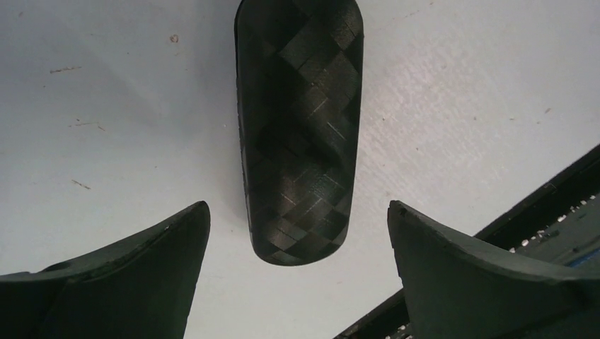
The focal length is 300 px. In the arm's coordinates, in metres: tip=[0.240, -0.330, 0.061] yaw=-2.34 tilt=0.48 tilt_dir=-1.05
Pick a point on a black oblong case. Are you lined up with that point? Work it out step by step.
Black oblong case: pixel (298, 35)
Going straight down, the gripper lands at: (295, 196)
Gap right in the picture: about 0.002 m
Gap up in the picture: about 0.077 m
Picture right, in the arm's axes = (cos(yaw), sin(yaw)) = (cos(-2.34), sin(-2.34)) = (-0.696, -0.718)
Picture up, in the arm's axes = (-sin(yaw), cos(yaw)) = (0.718, -0.696)
Move = gap right * picture right + gap up * picture up = 0.002 * (-0.696, -0.718) + 0.077 * (0.718, -0.696) = (0.054, -0.055) m
Target = tip + move = (0.240, -0.330) + (0.054, -0.055) = (0.294, -0.385) m
Distance to move = sqrt(0.054^2 + (-0.055)^2) = 0.077 m
Lined up (within 0.02 m)? 0.077 >= 0.02, so no
